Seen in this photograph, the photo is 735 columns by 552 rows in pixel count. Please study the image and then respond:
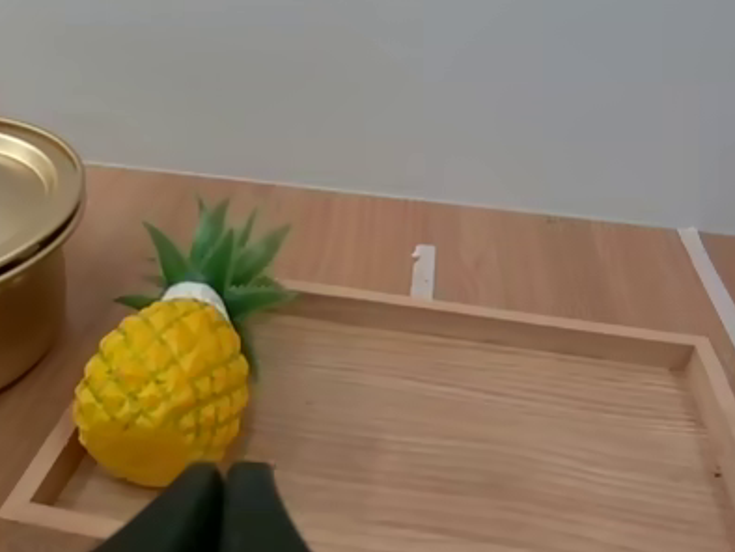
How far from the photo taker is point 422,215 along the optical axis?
1.550 feet

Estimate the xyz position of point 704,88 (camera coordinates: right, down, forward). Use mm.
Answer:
(192, -107, 434)

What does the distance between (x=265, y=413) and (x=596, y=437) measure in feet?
0.45

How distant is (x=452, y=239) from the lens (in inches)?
17.69

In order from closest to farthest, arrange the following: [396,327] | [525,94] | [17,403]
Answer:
[17,403]
[396,327]
[525,94]

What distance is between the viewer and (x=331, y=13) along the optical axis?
43.2 centimetres

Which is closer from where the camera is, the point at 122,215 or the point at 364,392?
the point at 364,392

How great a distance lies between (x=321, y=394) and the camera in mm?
310

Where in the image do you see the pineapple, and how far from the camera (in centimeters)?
[166, 385], 23.0 centimeters

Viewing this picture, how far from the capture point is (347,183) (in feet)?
1.61

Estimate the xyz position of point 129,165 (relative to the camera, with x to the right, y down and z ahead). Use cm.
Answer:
(-16.7, -7.8, 50.0)

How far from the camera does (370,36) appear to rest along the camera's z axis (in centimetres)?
43.7

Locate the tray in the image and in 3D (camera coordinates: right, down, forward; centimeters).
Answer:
(491,441), at (5.0, 6.7, 29.7)

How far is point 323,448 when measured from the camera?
0.932 feet

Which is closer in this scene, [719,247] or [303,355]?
[303,355]

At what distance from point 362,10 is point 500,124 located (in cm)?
10.8

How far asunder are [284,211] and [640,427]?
24.9cm

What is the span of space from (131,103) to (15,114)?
0.09m

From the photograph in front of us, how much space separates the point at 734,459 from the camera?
0.28m
